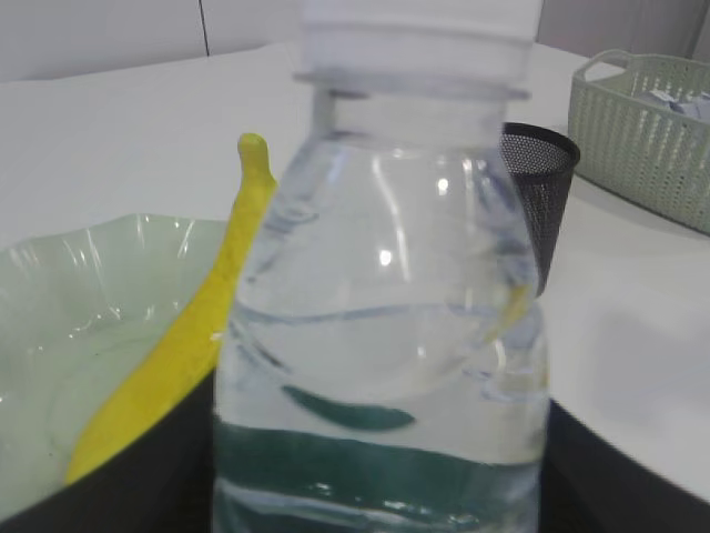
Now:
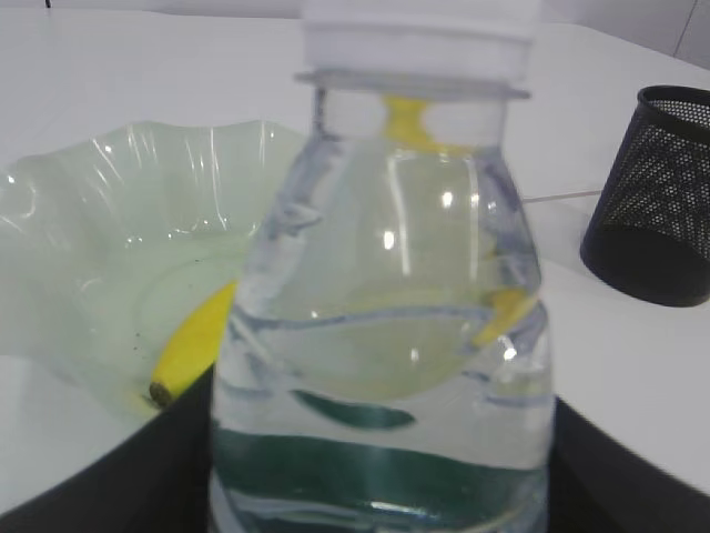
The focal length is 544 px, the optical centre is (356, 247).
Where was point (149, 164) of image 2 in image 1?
[34, 276]
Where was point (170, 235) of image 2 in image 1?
[70, 336]
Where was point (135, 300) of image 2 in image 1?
[44, 407]
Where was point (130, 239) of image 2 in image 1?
[29, 350]
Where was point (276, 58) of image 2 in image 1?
[156, 112]
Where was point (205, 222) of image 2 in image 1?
[99, 317]
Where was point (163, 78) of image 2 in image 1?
[44, 158]
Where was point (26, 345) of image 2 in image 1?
out of view
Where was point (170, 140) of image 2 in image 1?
[50, 249]
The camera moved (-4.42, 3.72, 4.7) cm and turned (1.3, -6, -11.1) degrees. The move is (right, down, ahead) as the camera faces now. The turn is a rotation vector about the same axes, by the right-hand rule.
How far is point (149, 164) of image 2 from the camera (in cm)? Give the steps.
Same point in image 1: (34, 276)
Lens distortion: small
Corrected for the turn = (34, 276) rotated by (-1.3, 6, 11.1) degrees = (106, 233)
Shift in y = 233 − 164 = 69 px
Pixels from centre = 233 − 247 = -14 px
Depth = (focal length × move down − pixels from centre × move ahead) / shift = (544 × 3.72 − (-14) × 4.7) / 69 = (2023.68 − (-65.8)) / 69 = 2089.48 / 69 = 30.3 cm
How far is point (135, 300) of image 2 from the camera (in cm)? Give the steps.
Same point in image 1: (44, 407)
Lens distortion: small
Corrected for the turn = (44, 407) rotated by (-1.3, 6, 11.1) degrees = (90, 356)
Shift in y = 356 − 300 = 56 px
Pixels from centre = 356 − 247 = 109 px
Depth = (focal length × move down − pixels from centre × move ahead) / shift = (544 × 3.72 − 109 × 4.7) / 56 = (2023.68 − 512.3) / 56 = 1511.38 / 56 = 27.0 cm
